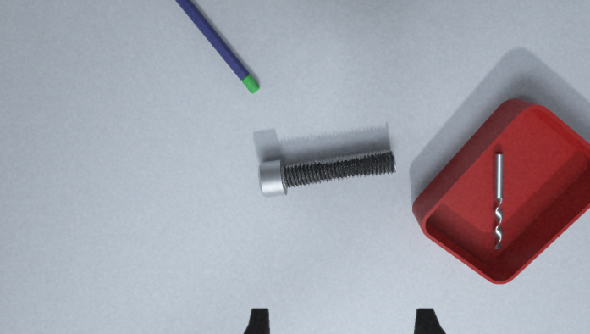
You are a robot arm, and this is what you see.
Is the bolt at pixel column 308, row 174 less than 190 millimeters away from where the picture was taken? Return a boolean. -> false
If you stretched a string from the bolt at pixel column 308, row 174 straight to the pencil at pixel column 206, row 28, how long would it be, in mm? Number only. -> 113
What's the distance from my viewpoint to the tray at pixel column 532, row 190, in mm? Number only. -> 264
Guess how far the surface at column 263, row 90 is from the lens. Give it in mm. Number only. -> 260
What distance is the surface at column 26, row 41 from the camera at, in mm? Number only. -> 262
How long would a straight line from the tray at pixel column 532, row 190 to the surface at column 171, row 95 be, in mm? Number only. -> 260
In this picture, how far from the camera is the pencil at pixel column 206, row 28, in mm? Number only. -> 244
